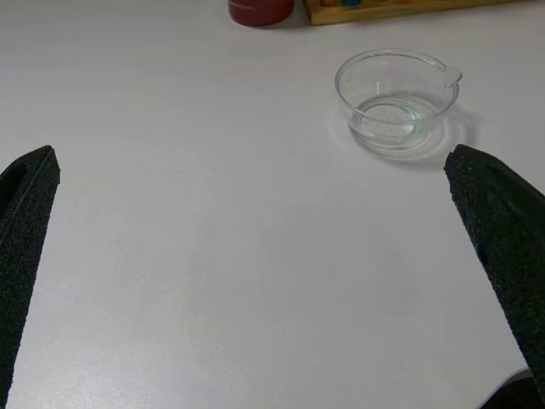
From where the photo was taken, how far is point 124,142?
0.409 m

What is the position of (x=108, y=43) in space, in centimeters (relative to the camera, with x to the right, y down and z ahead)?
(-17.3, -17.1, 50.7)

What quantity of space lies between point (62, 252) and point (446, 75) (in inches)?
12.60

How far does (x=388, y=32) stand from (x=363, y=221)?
23.4cm

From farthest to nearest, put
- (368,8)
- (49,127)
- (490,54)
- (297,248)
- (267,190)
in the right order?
(368,8)
(490,54)
(49,127)
(267,190)
(297,248)

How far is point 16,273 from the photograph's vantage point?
0.302 feet

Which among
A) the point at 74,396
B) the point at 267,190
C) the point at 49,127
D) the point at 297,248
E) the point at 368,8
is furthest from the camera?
the point at 368,8

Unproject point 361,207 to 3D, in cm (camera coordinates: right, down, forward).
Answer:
(6.0, 0.1, 35.8)

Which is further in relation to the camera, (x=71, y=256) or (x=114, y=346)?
(x=71, y=256)

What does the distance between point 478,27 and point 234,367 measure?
0.395 metres

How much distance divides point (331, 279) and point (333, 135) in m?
0.131

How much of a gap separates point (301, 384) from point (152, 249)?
0.132 meters

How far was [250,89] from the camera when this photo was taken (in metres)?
0.446

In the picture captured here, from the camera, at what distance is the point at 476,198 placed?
0.116m

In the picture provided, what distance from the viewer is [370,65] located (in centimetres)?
41.2

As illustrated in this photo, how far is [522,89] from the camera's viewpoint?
0.431 metres

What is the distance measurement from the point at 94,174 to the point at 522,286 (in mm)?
346

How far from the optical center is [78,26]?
1.748ft

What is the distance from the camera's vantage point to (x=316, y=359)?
11.42 inches

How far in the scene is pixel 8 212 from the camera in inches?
3.58

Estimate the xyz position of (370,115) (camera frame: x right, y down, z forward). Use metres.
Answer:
(0.078, -0.072, 0.411)

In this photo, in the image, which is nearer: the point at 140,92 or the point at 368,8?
the point at 140,92

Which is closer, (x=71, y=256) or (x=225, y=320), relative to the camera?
(x=225, y=320)
